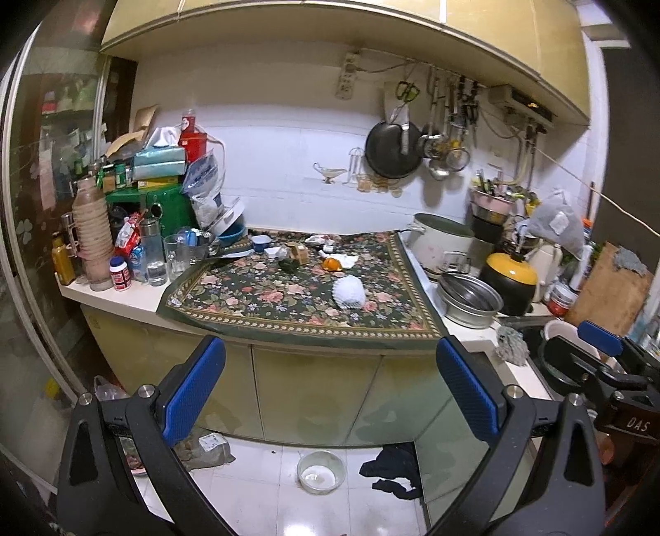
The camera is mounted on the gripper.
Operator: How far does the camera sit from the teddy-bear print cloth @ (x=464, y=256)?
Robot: I can't spot any teddy-bear print cloth.
Operator: how about the crumpled white tissue @ (x=349, y=259), is it farther than 40 centimeters from the camera
Robot: yes
Operator: is there a dark cloth here
Robot: yes
Operator: depth of the floral cloth @ (x=264, y=301)
Robot: 63.3 centimeters
Operator: What's the range from the camera to the green box @ (x=165, y=210)?
Robot: 64.5 centimeters
